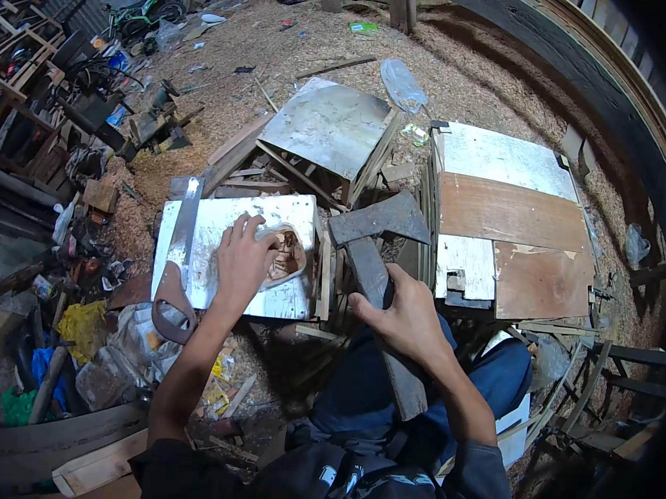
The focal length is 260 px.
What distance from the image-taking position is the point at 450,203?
16.09 inches

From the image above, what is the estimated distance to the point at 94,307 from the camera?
681 millimetres

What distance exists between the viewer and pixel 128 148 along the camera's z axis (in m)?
0.731

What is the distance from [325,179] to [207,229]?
1.482 ft

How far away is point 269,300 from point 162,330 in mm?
218

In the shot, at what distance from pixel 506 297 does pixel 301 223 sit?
38.3cm

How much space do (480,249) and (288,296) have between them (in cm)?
33.8

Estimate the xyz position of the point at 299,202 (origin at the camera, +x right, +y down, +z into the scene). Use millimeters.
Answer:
(-62, -88, 469)

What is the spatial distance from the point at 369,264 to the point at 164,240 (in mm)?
422

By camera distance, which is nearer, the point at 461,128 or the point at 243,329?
the point at 461,128

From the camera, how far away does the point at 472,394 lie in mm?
247

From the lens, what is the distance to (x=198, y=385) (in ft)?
0.968

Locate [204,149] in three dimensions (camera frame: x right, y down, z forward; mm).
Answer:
(-521, -415, 903)

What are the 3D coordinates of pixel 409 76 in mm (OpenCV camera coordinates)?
(359, -755, 909)

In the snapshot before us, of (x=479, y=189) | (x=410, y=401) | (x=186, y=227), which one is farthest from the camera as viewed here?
(x=186, y=227)

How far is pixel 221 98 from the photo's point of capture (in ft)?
3.304

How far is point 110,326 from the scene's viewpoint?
671 mm

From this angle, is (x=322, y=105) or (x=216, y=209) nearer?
(x=216, y=209)

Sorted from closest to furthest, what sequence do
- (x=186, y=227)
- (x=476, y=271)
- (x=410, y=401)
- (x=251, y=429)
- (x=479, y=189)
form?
(x=410, y=401) < (x=476, y=271) < (x=479, y=189) < (x=186, y=227) < (x=251, y=429)

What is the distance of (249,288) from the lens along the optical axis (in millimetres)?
345

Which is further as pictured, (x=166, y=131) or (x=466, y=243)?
(x=166, y=131)

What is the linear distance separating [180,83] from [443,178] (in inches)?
61.16

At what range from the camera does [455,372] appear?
0.247 m
